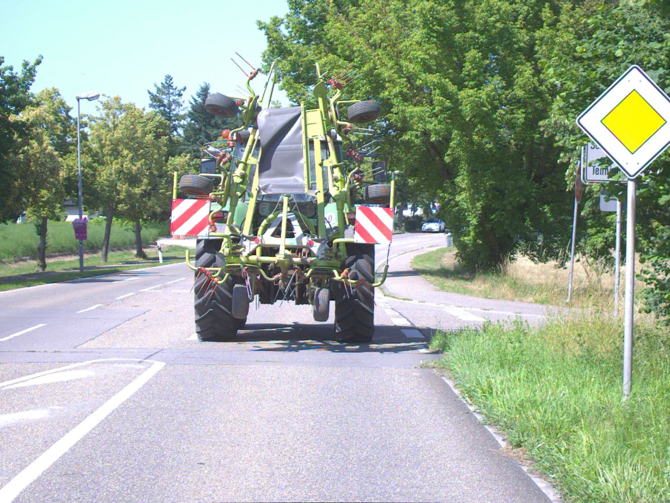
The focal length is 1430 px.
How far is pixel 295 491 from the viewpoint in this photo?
8181mm

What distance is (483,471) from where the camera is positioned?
8944 millimetres

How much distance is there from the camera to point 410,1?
136ft

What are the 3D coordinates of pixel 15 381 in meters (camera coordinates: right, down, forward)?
(-3.09, 1.25, 13.82)

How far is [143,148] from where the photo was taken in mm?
76392

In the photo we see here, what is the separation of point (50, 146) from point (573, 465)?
49.1 m

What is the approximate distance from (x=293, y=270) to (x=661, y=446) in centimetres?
866

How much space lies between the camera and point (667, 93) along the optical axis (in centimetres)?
1238

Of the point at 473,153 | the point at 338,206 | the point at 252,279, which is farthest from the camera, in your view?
the point at 473,153

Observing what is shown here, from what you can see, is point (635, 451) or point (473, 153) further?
point (473, 153)

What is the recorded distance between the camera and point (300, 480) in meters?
8.53

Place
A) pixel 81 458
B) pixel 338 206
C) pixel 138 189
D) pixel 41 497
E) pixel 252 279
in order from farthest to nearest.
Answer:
pixel 138 189
pixel 338 206
pixel 252 279
pixel 81 458
pixel 41 497

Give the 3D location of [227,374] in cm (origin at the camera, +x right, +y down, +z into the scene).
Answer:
(-108, 123, 1440)

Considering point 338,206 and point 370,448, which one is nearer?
point 370,448

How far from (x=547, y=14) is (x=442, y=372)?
30.5 meters

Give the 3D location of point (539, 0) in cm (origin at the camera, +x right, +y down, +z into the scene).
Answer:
(616, -751, 4328)

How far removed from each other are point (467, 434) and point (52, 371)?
5.79 m

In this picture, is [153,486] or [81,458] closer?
[153,486]

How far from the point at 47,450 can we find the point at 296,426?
6.72 ft

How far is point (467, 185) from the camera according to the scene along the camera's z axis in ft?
150

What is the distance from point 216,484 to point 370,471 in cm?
105

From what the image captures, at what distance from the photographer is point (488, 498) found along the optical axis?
8.06 metres

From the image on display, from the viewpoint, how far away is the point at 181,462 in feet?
30.3
